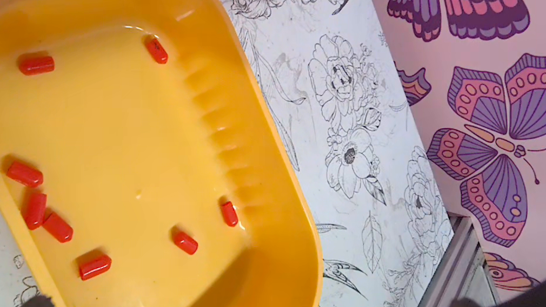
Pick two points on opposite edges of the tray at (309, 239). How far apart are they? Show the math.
True size ~ 16.7 cm
Edges: (27, 263), (284, 148)
Size in pixels = sqrt((284 - 27)**2 + (263 - 148)**2) = 282 px
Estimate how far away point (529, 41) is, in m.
0.499
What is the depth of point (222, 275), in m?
0.303
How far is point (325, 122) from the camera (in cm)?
43.1
